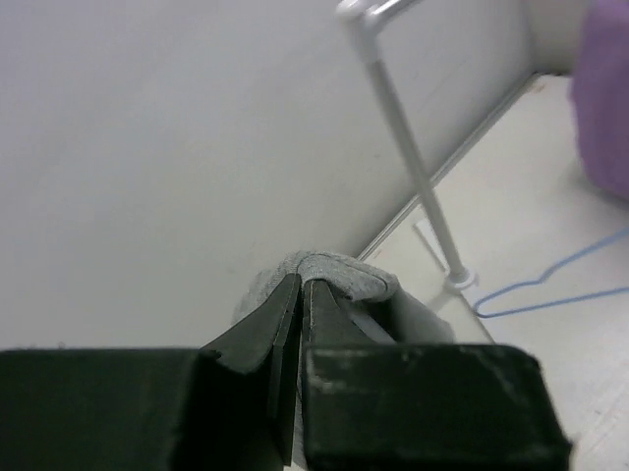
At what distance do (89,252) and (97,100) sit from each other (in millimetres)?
233

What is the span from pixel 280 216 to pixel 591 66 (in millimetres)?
570

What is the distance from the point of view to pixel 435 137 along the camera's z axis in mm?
885

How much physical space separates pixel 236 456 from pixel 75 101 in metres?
0.597

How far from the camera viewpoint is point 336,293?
135 millimetres

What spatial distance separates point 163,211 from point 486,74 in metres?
0.779

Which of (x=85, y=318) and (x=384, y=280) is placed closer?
(x=384, y=280)

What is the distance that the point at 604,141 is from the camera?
0.608 m

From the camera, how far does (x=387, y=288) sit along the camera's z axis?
5.54 inches

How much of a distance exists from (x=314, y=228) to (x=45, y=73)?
51.2 centimetres

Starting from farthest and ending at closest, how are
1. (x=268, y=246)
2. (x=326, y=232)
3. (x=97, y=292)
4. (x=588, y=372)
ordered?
(x=326, y=232), (x=268, y=246), (x=97, y=292), (x=588, y=372)

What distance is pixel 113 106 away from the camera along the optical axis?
53.5 cm

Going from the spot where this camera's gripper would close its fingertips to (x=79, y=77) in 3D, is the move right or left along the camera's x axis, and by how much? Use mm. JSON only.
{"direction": "left", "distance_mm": 309}

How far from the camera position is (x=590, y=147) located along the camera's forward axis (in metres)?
0.647

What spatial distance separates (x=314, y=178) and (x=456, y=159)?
0.355 metres

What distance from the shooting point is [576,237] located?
2.132 feet

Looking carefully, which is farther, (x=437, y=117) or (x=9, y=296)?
(x=437, y=117)

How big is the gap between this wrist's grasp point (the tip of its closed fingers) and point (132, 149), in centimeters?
52.4

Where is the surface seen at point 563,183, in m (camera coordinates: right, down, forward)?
(0.465, -0.109, 0.717)

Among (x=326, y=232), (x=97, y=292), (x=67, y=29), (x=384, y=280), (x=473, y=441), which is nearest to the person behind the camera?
(x=473, y=441)

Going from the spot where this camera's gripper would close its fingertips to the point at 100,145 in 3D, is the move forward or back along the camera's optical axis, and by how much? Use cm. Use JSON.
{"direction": "forward", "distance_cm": 39.8}

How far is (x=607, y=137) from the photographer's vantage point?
23.61 inches

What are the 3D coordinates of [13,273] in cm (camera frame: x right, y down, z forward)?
(-44.7, 4.8, 55.8)

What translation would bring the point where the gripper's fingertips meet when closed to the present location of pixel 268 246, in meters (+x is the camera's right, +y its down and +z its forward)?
(-0.091, -0.004, 0.623)

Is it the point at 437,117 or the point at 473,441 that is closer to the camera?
the point at 473,441

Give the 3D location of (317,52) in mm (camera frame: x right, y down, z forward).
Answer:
(1, -324, 657)

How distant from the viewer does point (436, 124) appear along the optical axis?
0.871 m
